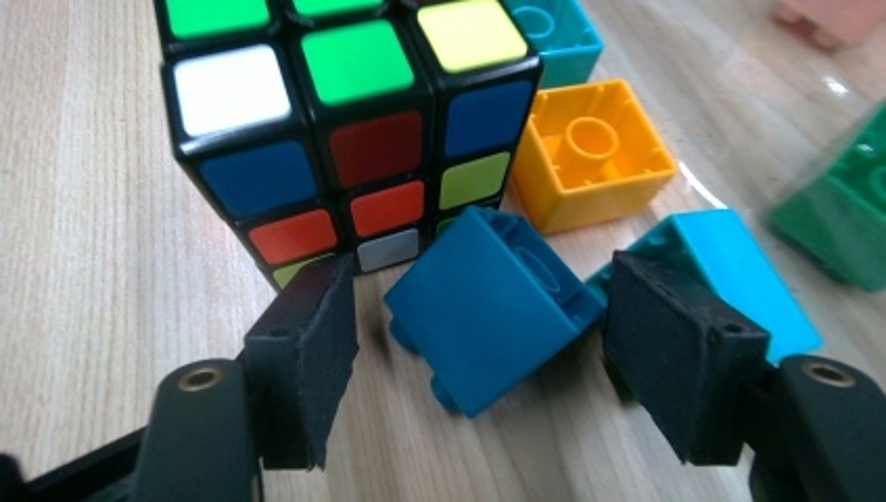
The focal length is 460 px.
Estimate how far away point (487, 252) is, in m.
0.09
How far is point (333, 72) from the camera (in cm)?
6.8
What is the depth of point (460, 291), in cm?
8.9
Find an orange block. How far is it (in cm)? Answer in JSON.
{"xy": [594, 164], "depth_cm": 11.0}
